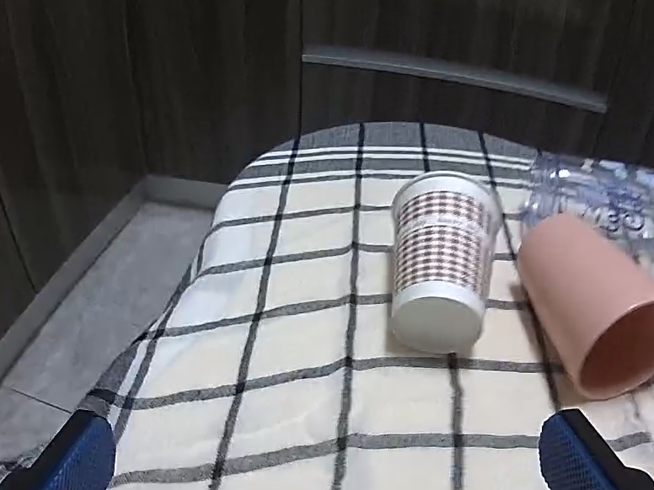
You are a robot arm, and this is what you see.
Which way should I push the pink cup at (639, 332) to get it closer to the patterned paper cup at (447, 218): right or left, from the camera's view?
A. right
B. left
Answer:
B. left
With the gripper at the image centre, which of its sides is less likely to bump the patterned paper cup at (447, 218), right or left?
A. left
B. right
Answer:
A. left
